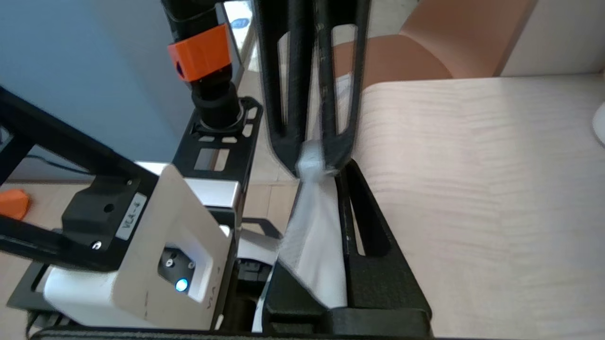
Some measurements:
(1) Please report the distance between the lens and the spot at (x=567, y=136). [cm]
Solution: 35.6
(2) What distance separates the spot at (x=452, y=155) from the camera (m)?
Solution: 0.360
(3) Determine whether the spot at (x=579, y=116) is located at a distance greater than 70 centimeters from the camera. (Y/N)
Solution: N
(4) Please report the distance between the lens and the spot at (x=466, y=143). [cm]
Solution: 36.8
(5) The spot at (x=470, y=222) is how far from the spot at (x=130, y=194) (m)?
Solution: 0.327
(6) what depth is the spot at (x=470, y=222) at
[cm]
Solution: 30.7
